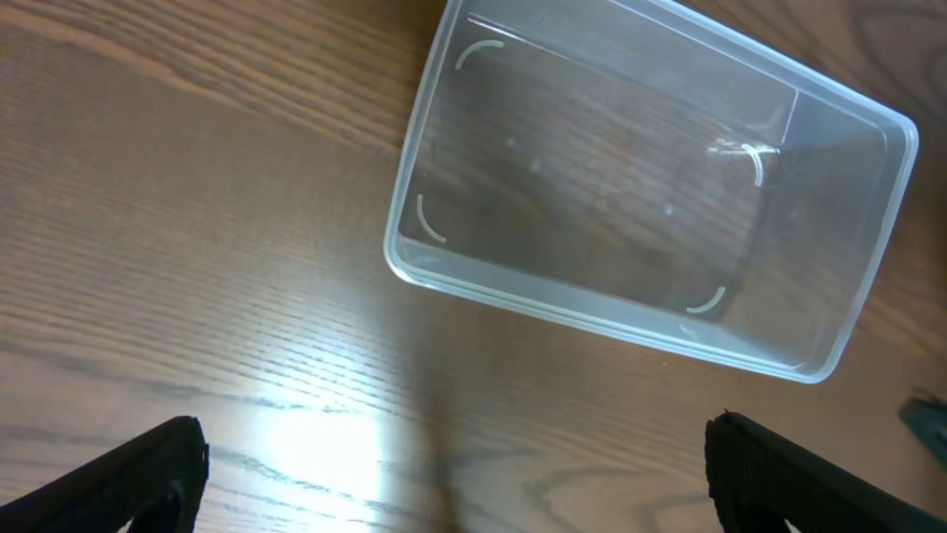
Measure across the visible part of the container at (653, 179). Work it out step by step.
Actual span ≈ 33.1 cm
Edge pixels: (415, 108), (888, 235)
Span in the image = √((888 - 415)² + (235 - 108)²) = 490 px
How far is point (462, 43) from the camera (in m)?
0.34
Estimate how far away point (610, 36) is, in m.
0.35
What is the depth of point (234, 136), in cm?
31.3
